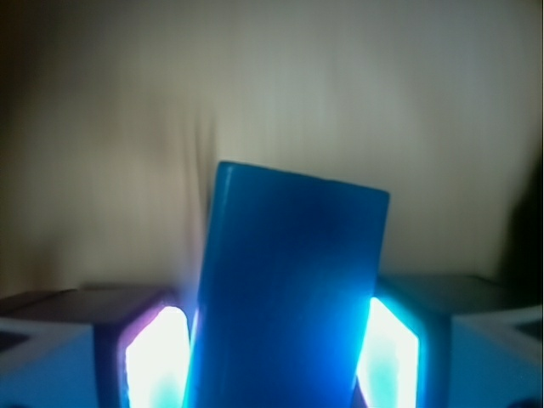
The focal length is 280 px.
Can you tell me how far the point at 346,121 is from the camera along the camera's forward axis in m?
0.07

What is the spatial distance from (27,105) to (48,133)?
11 mm

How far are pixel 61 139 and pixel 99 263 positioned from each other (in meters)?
0.04

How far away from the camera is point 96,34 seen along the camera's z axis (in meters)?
0.07

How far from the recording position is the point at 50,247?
0.246 feet

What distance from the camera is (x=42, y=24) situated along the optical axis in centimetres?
7.0

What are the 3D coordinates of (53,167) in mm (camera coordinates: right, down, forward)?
(-56, -11, 73)

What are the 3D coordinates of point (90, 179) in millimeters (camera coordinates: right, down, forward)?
(-45, -8, 73)

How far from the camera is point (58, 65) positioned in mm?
71

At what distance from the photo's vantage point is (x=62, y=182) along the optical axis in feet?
0.24

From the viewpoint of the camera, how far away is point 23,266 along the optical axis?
76 mm

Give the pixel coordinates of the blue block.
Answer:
(289,298)

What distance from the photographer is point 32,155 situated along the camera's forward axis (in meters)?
0.07
